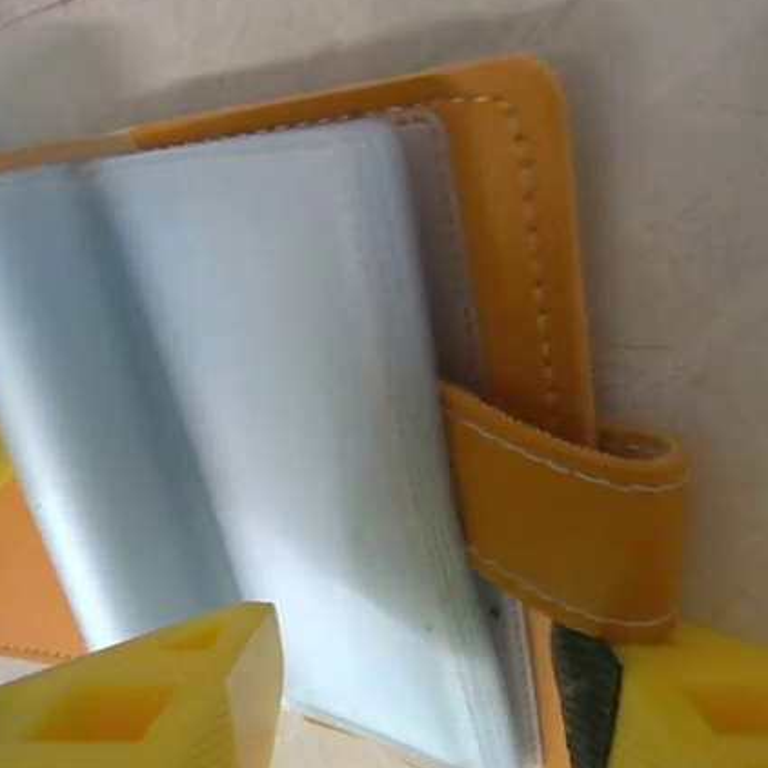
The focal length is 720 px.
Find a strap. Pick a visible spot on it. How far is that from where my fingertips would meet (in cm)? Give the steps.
Where the fingertips would meet: at (423, 637), depth ≈ 9.3 cm
Strap: at (572, 525), depth ≈ 7.5 cm
Ahead = object depth - fingertip depth = 7.5 - 9.3 = -1.8 cm
Right of the fingertips ≈ 1.5 cm
Down from the fingertips ≈ -1.9 cm
Total distance = sqrt(ahead^2 + right^2 + down^2) = sqrt((-1.8)^2 + 1.5^2 + (-1.9)^2) = 3.0 cm
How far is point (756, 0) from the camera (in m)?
0.061
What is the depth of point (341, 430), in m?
0.088
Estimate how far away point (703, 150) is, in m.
0.067
